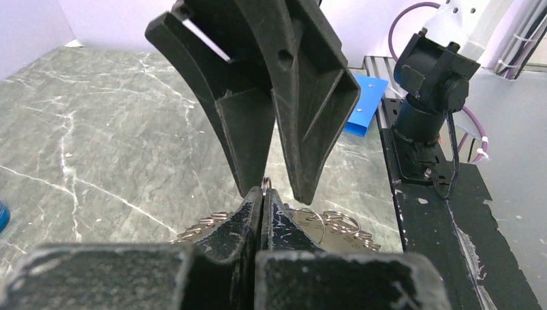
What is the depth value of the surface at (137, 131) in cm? 46 centimeters
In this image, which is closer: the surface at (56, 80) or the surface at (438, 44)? the surface at (438, 44)
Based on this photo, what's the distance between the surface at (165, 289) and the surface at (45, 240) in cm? 38 centimeters
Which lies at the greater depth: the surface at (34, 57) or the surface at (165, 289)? the surface at (34, 57)
